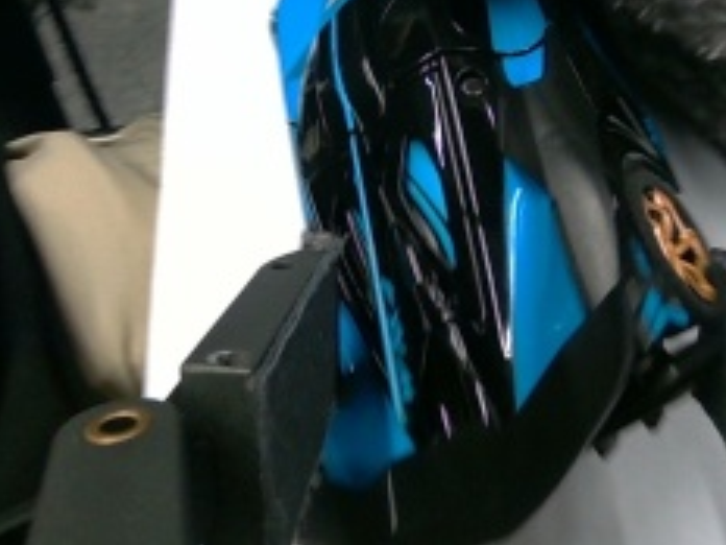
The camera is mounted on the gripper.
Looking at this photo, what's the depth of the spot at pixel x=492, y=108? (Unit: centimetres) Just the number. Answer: 9.0
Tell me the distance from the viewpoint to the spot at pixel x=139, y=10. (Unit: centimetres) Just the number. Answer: 118.2
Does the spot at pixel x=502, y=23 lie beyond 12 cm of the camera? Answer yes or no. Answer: No.
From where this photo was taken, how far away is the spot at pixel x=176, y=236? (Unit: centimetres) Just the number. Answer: 15.7
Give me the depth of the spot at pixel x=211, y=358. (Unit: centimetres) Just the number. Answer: 7.0
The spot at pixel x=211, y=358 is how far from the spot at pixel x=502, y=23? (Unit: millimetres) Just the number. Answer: 62
